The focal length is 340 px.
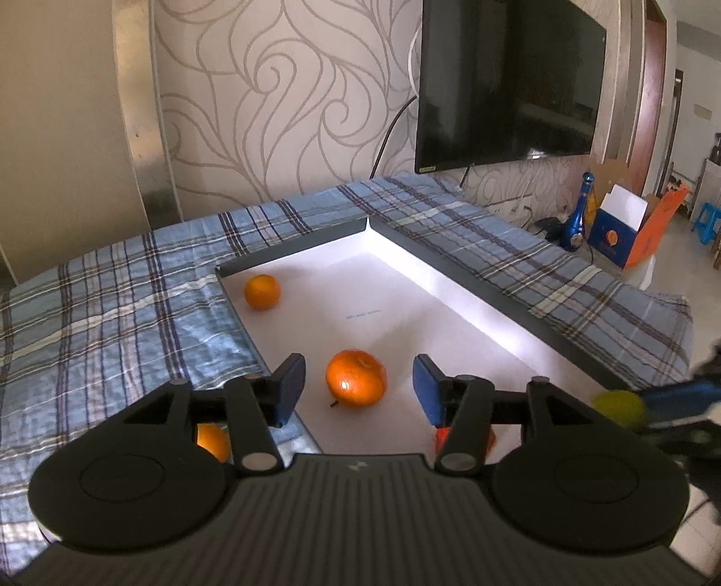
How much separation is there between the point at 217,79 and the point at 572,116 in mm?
1063

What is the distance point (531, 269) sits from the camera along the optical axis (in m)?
0.36

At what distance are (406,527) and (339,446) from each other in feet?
0.53

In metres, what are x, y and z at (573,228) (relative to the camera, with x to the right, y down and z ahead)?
(0.814, -0.208, 1.084)

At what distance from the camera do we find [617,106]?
3.828 feet

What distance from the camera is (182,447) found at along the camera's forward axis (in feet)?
0.19

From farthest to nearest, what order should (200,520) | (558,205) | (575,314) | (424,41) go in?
(558,205)
(424,41)
(575,314)
(200,520)

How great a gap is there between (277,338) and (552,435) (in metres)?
0.24

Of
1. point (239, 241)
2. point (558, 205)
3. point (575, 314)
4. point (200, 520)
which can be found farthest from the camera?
point (558, 205)

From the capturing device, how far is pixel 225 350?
26.3cm

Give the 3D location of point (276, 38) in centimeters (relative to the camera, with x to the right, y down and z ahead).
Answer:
(-13.9, -41.4, 44.9)

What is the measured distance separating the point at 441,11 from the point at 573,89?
64.1cm

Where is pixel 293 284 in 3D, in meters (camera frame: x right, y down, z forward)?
(-0.065, 0.001, 0.329)

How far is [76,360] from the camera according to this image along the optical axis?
237 millimetres

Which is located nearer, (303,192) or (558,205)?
(303,192)

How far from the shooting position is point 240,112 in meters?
0.49

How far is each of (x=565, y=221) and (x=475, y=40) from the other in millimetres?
867

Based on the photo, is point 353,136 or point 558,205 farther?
point 558,205

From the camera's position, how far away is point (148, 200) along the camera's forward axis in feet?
1.42

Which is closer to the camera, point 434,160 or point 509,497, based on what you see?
point 509,497

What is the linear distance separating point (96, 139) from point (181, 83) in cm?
16.2

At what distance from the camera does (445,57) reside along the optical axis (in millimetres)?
528

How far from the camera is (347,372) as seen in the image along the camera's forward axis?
0.659 feet
